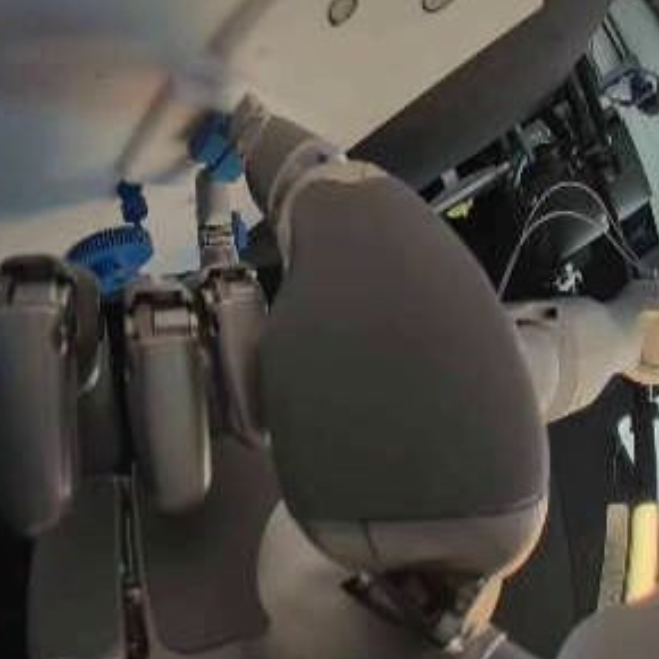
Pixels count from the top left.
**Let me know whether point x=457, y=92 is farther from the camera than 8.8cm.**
Yes.

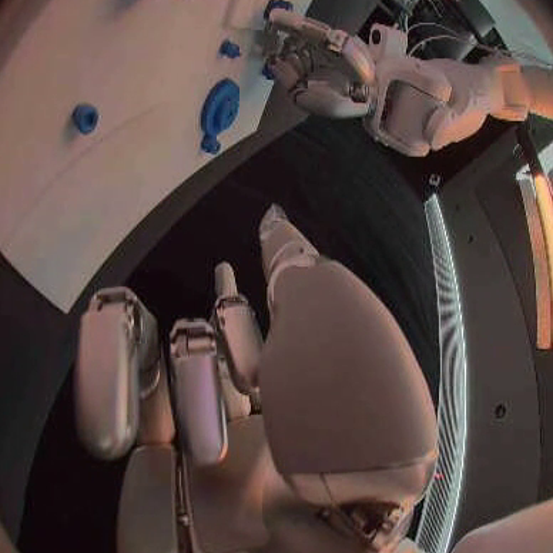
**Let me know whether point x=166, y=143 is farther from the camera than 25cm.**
No.

